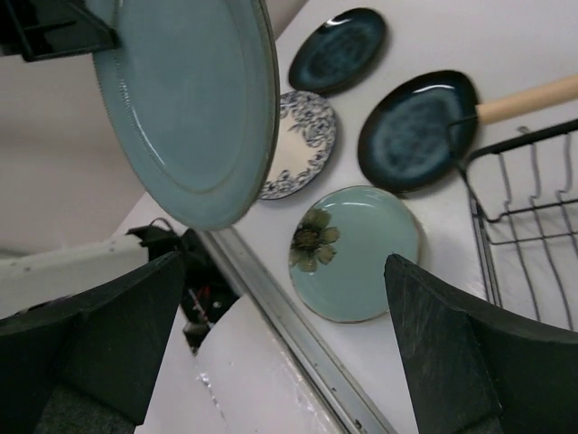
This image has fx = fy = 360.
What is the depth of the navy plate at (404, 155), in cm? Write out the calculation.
Actual span ≈ 19.6 cm
Edge pixels: (388, 190), (440, 71)
Span in pixels = √((440 - 388)² + (190 - 71)²) = 130 px
Distance from the camera = focal length × actual span / span in pixels = 360 × 19.6 / 130 = 54.3 cm
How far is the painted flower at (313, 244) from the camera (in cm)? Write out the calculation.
Actual span ≈ 9.8 cm
Edge pixels: (308, 271), (321, 209)
Span in pixels = √((321 - 308)² + (271 - 209)²) = 63 px
Distance from the camera = focal length × actual span / span in pixels = 360 × 9.8 / 63 = 56.0 cm
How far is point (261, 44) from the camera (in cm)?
17.6
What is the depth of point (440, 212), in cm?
47.6
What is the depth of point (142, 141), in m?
0.307
